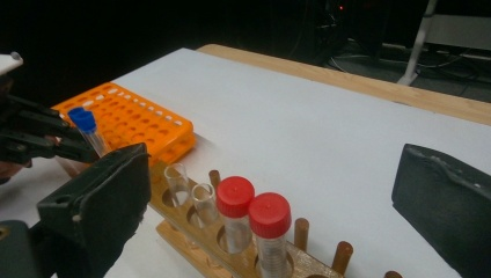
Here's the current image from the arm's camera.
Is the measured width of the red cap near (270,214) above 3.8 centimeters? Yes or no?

No

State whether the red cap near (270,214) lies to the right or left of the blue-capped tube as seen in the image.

Right

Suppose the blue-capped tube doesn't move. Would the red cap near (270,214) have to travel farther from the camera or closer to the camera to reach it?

Farther

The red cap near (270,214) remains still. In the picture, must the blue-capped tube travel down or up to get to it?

Down

